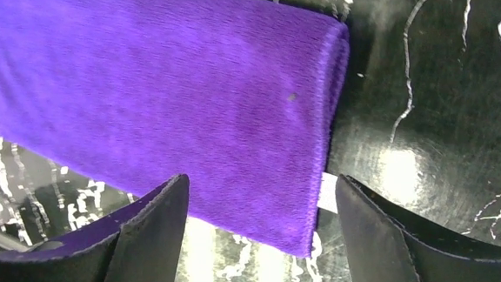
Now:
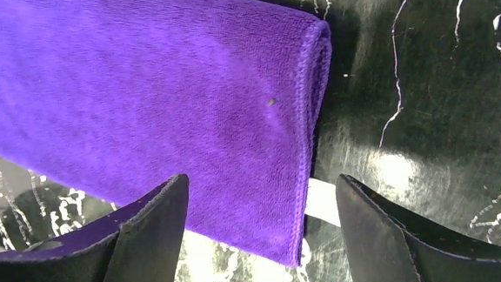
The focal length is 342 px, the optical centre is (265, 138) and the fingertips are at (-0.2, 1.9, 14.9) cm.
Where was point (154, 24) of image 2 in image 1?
[185, 24]
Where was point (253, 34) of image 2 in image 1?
[278, 33]
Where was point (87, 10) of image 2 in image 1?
[122, 10]
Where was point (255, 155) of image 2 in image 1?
[273, 148]
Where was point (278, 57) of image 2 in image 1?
[301, 54]
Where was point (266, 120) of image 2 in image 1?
[286, 114]
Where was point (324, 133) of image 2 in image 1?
[339, 129]
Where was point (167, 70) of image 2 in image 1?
[194, 66]
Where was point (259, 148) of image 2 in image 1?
[278, 141]
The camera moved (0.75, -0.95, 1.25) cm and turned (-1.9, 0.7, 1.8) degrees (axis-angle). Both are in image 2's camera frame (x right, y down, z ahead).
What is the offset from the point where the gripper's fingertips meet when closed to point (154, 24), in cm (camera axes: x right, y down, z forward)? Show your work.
Match in image 1: (185, 24)
Lens distortion: small
Without the rotation = (185, 24) rotated by (1.9, -0.7, -1.8) degrees = (176, 14)
Parallax in x = 176 − 154 = 22 px
Pixels from centre = 176 − 265 = -89 px
Depth = (focal length × move right − pixels from centre × move ahead) / parallax = (342 × 0.75 − (-89) × 1.25) / 22 = (256.5 − (-111.25)) / 22 = 367.75 / 22 = 16.7 cm
Right of the camera = (x − centre x) × depth / focal length = (154 − 265) × 16.7 / 342 = -5.4 cm
Down from the camera = (y − centre y) × depth / focal length = (24 − 138) × 16.7 / 342 = -5.6 cm
From the fingertips = (right, down, depth) − fingertips = (-5.4, -5.6, 16.7) − (-0.2, 1.9, 14.9) = (-5.2, -7.5, 1.8) cm
Would the fingertips close on that exact spot? no
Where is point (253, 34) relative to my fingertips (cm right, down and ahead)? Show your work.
Match in image 1: (278, 33)
Lens distortion: small
Without the rotation = (278, 33) rotated by (1.9, -0.7, -1.8) degrees = (270, 20)
Parallax in x = 270 − 253 = 17 px
Pixels from centre = 270 − 265 = 5 px
Depth = (focal length × move right − pixels from centre × move ahead) / parallax = (342 × 0.75 − 5 × 1.25) / 17 = (256.5 − 6.25) / 17 = 250.25 / 17 = 14.7 cm
Right of the camera = (x − centre x) × depth / focal length = (253 − 265) × 14.7 / 342 = -0.5 cm
Down from the camera = (y − centre y) × depth / focal length = (34 − 138) × 14.7 / 342 = -4.5 cm
From the fingertips = (right, down, depth) − fingertips = (-0.5, -4.5, 14.7) − (-0.2, 1.9, 14.9) = (-0.3, -6.4, -0.2) cm
Would the fingertips close on that exact spot? no
